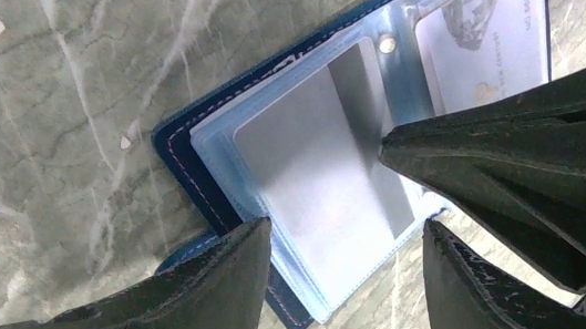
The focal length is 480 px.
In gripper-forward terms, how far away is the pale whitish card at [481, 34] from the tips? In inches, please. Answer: 2.4 in
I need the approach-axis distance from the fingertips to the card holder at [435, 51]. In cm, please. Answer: 5.0 cm
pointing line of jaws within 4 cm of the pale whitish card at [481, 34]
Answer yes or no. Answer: No
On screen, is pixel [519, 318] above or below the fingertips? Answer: Below
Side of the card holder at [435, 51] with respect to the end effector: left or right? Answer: Right
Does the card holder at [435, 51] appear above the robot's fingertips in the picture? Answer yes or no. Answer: Yes
